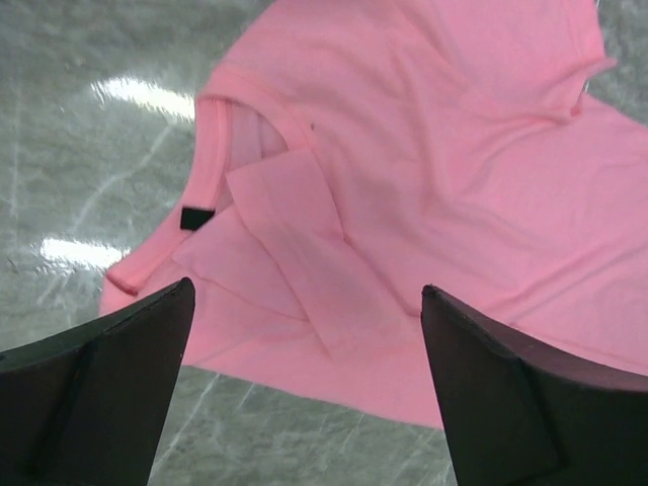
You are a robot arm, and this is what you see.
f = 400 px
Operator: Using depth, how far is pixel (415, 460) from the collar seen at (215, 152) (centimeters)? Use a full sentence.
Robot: A string stretched from pixel (415, 460) to the collar seen at (215, 152) would measure 33.0 centimeters.
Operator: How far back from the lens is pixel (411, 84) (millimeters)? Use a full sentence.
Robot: Pixel (411, 84) has a depth from the camera of 285 millimeters.
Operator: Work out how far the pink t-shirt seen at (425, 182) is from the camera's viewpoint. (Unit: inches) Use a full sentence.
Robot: From the lens, the pink t-shirt seen at (425, 182) is about 12.1 inches away.
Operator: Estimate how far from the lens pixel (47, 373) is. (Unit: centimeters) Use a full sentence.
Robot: Pixel (47, 373) sits 7.1 centimeters from the camera.
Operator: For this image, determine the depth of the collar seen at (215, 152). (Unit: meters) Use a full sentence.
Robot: Seen from the camera, the collar seen at (215, 152) lies at a depth of 0.264 meters.
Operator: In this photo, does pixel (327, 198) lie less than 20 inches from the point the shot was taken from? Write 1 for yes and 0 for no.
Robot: 1
